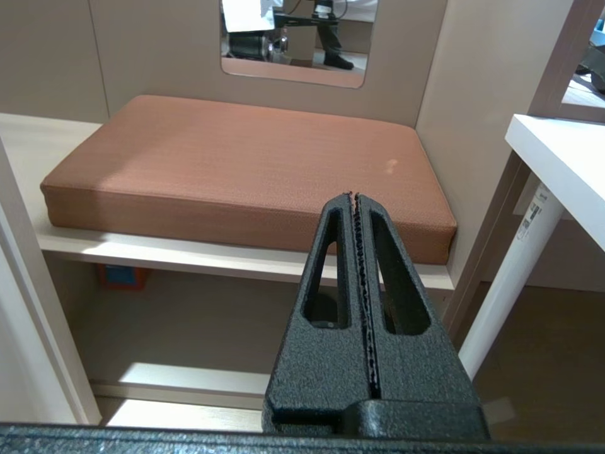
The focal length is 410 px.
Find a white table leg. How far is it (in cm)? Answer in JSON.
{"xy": [542, 216], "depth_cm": 49.5}
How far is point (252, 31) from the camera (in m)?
0.906
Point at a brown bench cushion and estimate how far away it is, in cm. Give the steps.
Location: (200, 171)
Edges: (67, 156), (443, 195)
Size in pixels = sqrt((443 - 67)^2 + (195 - 156)^2) = 378 px
Actual size ≈ 66.4 cm
Distance = focal length * actual size / size in pixels = 410 * 66.4 / 378 = 72.0 cm
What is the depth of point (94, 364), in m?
0.876
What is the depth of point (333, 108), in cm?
100.5
